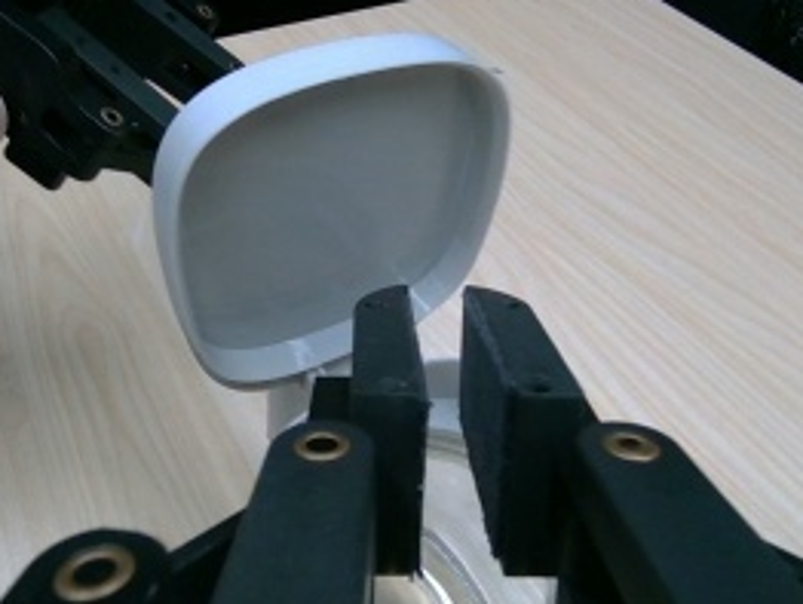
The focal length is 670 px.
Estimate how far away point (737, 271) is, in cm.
35.4
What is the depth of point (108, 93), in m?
0.159
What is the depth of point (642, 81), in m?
0.477
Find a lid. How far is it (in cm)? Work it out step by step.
Position in the image: (332, 157)
Endpoints: (160, 253), (503, 148)
Size in pixels = √((503 − 160)² + (253 − 148)²) = 359 px
Physical size ≈ 7.4 cm
Distance = focal length × physical size ÷ size in pixels = 670 × 7.4 ÷ 359 = 13.8 cm
